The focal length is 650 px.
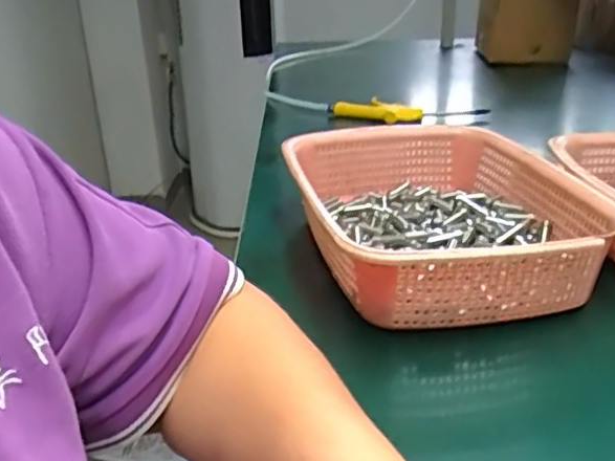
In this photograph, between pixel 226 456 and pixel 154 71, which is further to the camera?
pixel 154 71

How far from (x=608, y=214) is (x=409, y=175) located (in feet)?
0.80

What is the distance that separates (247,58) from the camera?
2200 millimetres

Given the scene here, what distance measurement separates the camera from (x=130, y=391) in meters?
0.30

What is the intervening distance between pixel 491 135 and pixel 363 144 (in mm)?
126

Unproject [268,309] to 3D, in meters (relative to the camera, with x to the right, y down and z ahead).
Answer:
(-0.020, 0.041, 0.341)

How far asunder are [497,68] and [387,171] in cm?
93.3

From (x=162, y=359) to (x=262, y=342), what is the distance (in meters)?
0.05

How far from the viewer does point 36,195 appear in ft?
0.85

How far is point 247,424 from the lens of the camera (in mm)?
278

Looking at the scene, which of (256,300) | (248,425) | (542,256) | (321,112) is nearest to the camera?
(248,425)

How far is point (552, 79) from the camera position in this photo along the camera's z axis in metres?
1.36

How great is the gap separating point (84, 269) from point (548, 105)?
49.34 inches

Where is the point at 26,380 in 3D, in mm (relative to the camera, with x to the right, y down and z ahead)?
(-100, 54, 234)

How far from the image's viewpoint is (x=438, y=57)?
5.571 ft

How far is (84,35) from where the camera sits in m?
2.26

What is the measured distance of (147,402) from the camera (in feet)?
1.02

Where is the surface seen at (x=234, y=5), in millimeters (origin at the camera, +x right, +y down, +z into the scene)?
(-244, -748, 2174)

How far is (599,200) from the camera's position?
47.9 cm

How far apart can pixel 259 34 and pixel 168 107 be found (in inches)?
27.02

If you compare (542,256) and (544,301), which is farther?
(544,301)

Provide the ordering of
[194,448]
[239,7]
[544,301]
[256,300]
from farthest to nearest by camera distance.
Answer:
[239,7]
[544,301]
[256,300]
[194,448]
